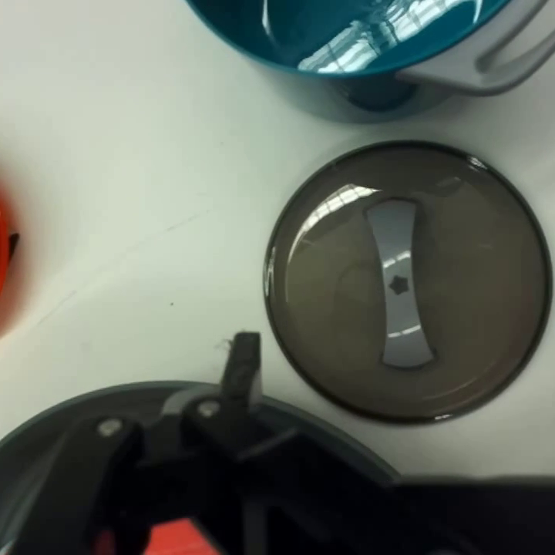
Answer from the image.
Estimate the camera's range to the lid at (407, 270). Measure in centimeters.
About 21.5 centimeters
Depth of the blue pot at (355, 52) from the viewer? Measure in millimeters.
About 228 millimeters
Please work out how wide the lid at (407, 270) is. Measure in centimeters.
About 11.1 centimeters
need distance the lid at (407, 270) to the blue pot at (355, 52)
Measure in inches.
About 3.6 inches
